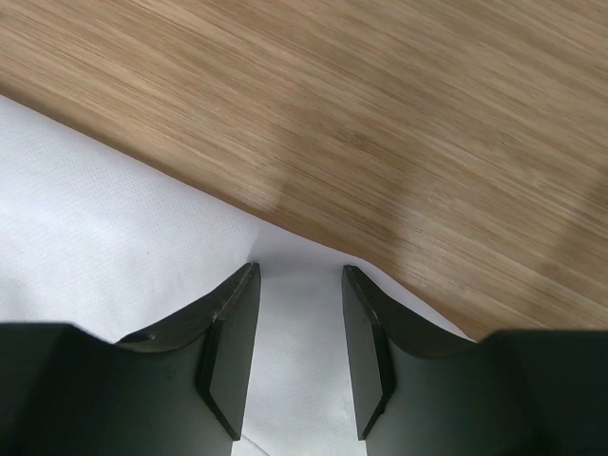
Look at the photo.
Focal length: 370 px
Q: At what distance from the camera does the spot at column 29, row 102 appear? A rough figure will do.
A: 15 centimetres
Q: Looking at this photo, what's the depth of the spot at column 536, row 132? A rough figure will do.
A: 13 centimetres
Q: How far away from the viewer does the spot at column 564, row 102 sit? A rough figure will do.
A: 13 centimetres
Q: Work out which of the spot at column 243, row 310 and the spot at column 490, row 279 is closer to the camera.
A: the spot at column 243, row 310
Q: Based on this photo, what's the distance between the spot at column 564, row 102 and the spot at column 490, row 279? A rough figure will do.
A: 7 centimetres
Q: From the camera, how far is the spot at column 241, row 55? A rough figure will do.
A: 14 centimetres
